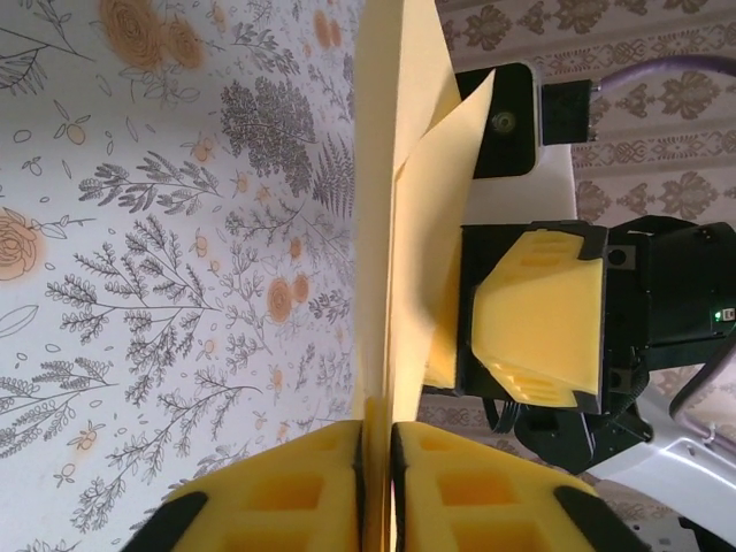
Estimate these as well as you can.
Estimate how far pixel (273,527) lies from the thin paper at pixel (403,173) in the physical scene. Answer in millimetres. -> 78 millimetres
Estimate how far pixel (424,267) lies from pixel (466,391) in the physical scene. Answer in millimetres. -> 71 millimetres
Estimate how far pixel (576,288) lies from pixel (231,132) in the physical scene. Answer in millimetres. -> 292 millimetres
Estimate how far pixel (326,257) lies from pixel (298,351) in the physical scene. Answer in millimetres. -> 111 millimetres
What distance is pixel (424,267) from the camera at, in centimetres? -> 13.0 centimetres
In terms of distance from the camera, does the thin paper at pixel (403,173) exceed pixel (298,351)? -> no
